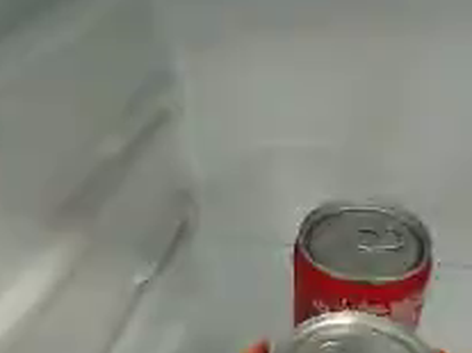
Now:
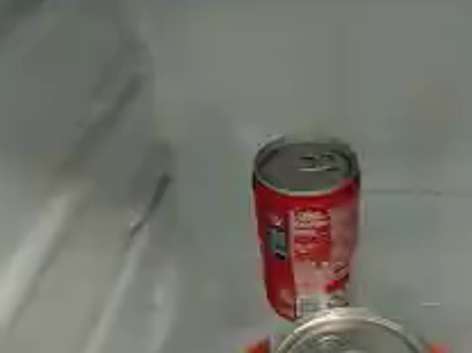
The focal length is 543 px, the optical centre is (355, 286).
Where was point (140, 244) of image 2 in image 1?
[145, 309]
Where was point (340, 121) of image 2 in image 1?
[392, 179]
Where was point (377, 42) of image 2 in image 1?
[447, 93]
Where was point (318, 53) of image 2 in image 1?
[376, 101]
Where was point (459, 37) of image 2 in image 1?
out of view
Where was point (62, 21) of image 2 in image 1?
[78, 38]
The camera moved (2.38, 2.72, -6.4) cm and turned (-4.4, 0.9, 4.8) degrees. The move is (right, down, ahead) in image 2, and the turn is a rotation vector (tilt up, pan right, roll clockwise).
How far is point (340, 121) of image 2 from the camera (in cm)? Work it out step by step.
Same point in image 1: (392, 179)
Lens distortion: small
Without the rotation = (392, 179) rotated by (4.4, -0.9, -4.8) degrees = (373, 133)
Shift in x = 373 - 340 = 33 px
Pixels from centre = 373 - 355 = 18 px
Depth = (focal length × move right - pixels from centre × move ahead) / shift = (543 × 2.38 - 18 × (-6.4)) / 33 = (1292.34 - (-115.2)) / 33 = 1407.54 / 33 = 42.7 cm
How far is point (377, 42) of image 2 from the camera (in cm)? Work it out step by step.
Same point in image 1: (447, 93)
Lens distortion: small
Without the rotation = (447, 93) rotated by (4.4, -0.9, -4.8) degrees = (422, 38)
Shift in x = 422 - 377 = 45 px
Pixels from centre = 422 - 355 = 67 px
Depth = (focal length × move right - pixels from centre × move ahead) / shift = (543 × 2.38 - 67 × (-6.4)) / 45 = (1292.34 - (-428.8)) / 45 = 1721.14 / 45 = 38.2 cm
